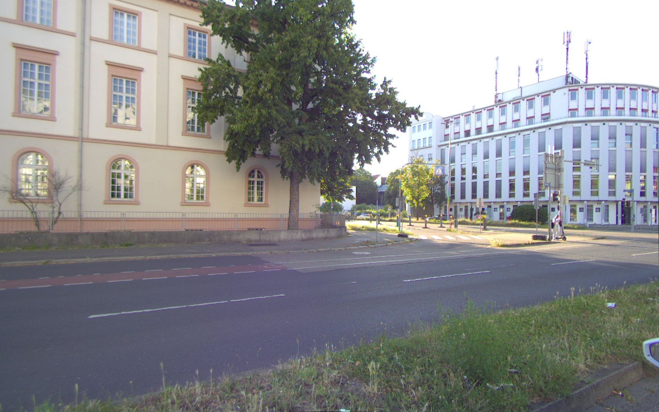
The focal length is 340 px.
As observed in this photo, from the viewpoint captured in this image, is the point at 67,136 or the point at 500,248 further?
the point at 67,136

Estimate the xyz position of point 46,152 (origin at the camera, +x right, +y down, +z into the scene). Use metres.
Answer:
(-13.50, -2.55, 15.97)

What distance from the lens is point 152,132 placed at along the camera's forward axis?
717 inches

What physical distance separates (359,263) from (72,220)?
14.9 meters

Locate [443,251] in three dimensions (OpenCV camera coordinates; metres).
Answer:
(4.57, 1.67, 13.79)

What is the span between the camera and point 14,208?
1541 cm

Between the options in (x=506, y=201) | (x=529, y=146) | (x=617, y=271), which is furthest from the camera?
(x=506, y=201)

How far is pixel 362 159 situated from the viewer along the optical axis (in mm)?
18095

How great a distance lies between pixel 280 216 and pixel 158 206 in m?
7.01

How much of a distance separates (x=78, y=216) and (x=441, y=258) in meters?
16.9

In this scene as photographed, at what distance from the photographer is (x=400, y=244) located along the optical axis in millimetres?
17909

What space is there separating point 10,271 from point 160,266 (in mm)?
3409

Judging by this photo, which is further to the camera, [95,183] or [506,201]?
[506,201]

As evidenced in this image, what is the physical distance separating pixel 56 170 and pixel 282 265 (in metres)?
13.8

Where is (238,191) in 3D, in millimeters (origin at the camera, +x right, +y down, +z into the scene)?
(-5642, -1006, 20376)

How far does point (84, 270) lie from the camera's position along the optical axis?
8.61m

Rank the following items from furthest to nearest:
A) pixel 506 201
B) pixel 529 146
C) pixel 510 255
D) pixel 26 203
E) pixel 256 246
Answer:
1. pixel 506 201
2. pixel 529 146
3. pixel 26 203
4. pixel 256 246
5. pixel 510 255

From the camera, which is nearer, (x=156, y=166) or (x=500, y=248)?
(x=500, y=248)

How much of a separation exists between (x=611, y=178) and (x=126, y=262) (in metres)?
64.9

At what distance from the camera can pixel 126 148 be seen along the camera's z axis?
17558 millimetres

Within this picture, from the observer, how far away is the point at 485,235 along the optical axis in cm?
2454

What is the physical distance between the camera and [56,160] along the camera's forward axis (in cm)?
1617

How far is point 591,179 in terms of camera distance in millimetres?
56384
